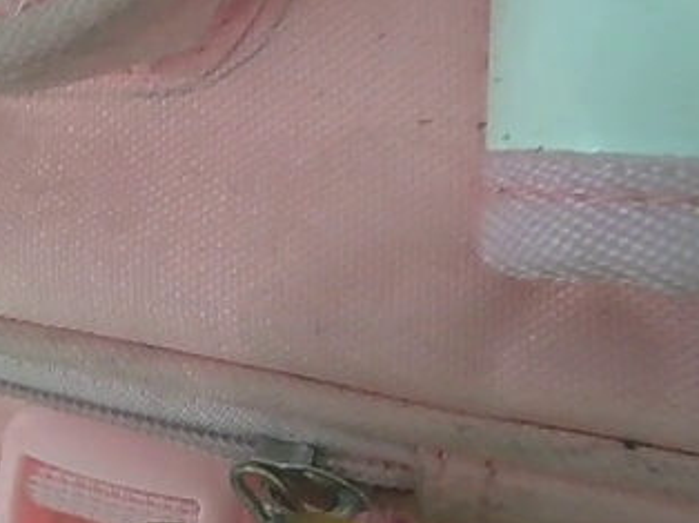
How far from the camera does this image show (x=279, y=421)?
0.336ft

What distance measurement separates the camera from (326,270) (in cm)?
10.1

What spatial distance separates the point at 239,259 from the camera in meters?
0.101

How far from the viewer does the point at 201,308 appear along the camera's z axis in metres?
0.103

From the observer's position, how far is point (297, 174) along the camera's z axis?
0.332 feet

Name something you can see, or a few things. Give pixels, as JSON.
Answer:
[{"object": "little metal zip ring", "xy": [297, 488]}, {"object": "backpack", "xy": [194, 225]}]

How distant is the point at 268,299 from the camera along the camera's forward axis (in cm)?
10.1
